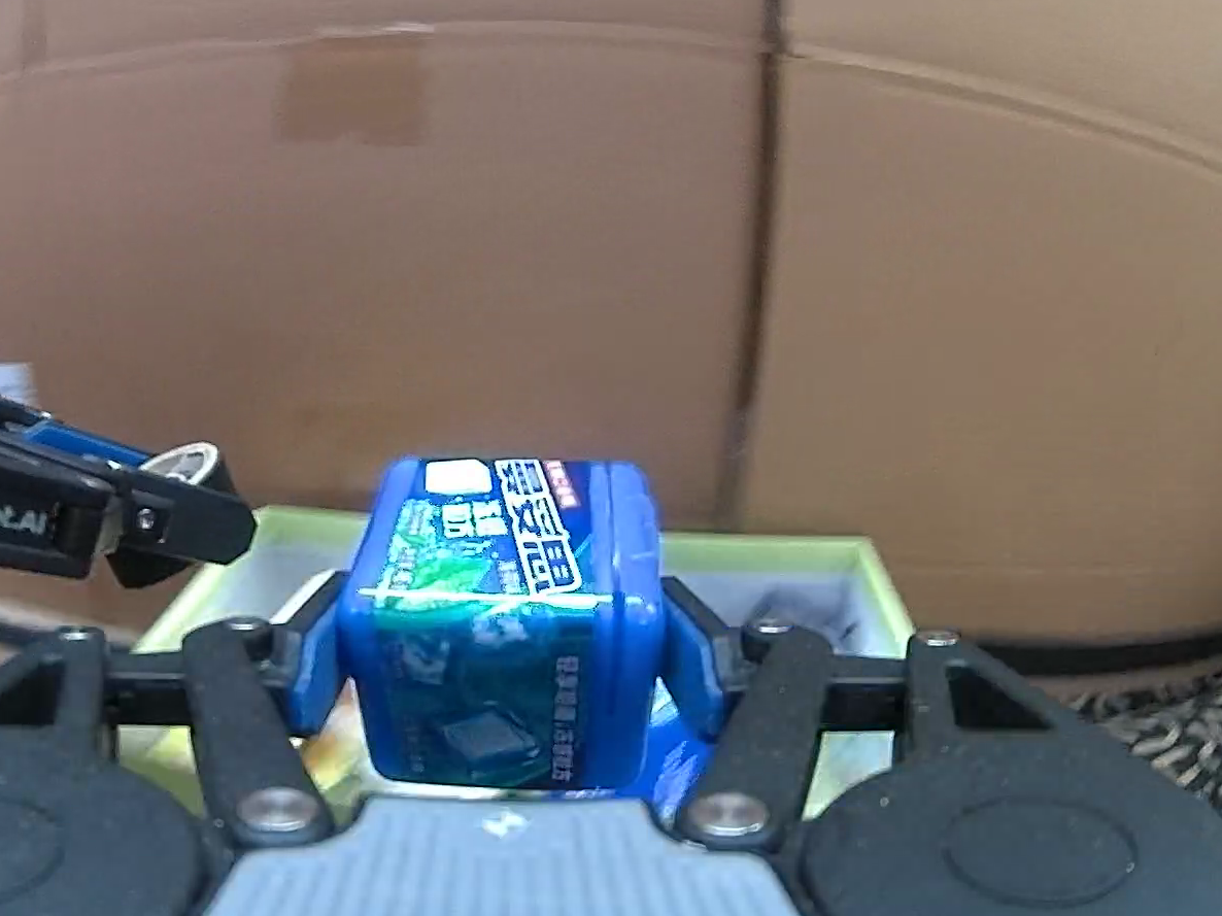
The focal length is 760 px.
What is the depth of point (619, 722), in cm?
10.4
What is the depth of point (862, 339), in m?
0.307
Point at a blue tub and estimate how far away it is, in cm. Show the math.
Location: (500, 621)
Edges: (339, 617), (661, 630)
Apparent span = √((661 - 339)² + (630 - 617)²) = 322 px
Physical span ≈ 4.5 cm
Distance from the camera = focal length · physical span / apparent span = 760 · 4.5 / 322 = 10.6 cm
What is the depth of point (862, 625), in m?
0.296
